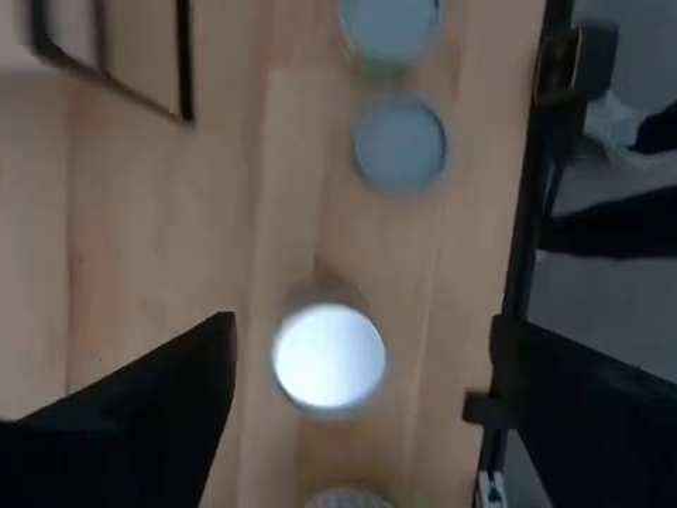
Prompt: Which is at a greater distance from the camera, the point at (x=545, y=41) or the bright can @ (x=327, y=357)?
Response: The point at (x=545, y=41)

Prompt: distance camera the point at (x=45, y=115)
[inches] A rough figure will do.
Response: 13 inches

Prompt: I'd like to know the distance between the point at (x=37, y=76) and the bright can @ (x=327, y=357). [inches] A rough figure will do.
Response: 11 inches

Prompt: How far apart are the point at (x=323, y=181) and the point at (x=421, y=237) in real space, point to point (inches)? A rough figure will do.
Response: 3 inches

